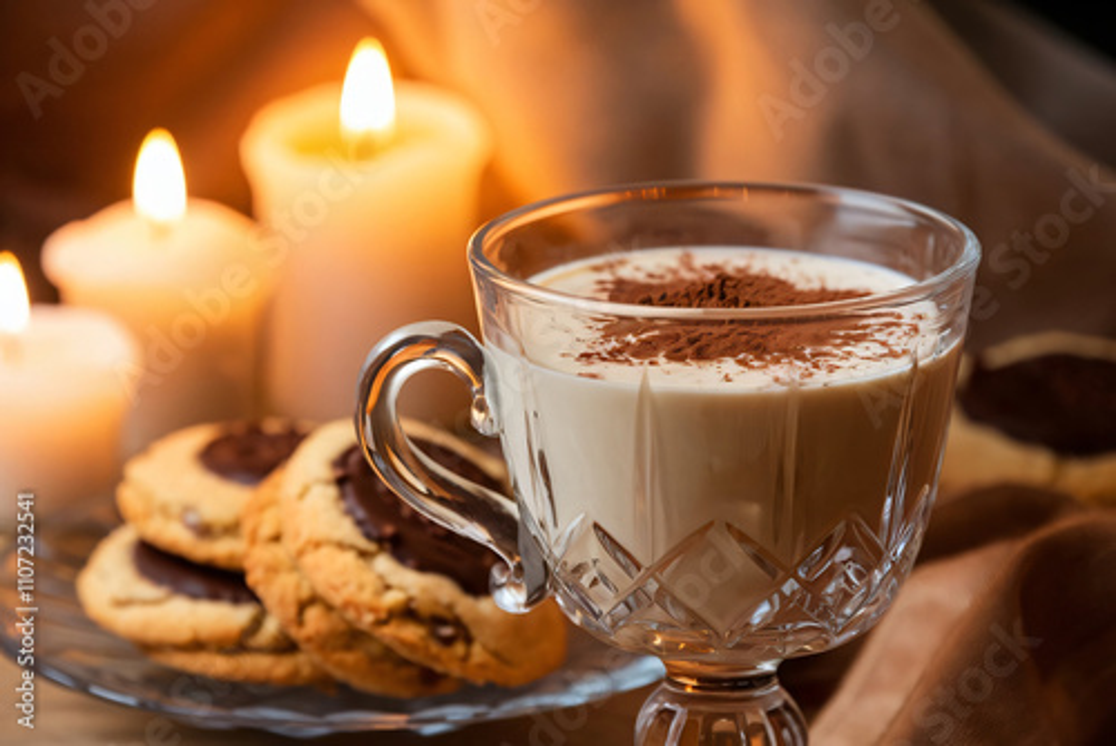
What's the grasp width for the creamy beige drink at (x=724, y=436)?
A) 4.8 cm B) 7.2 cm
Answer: B)
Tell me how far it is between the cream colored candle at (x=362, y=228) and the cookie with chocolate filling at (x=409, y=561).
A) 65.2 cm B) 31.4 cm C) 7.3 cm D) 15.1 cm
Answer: D)
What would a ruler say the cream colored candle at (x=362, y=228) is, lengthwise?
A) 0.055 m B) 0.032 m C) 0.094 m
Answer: C)
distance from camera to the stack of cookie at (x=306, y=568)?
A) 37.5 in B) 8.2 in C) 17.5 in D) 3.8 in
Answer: C)
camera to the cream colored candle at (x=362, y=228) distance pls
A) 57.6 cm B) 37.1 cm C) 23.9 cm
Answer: A)
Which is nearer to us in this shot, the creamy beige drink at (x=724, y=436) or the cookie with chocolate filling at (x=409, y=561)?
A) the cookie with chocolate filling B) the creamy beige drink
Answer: B)
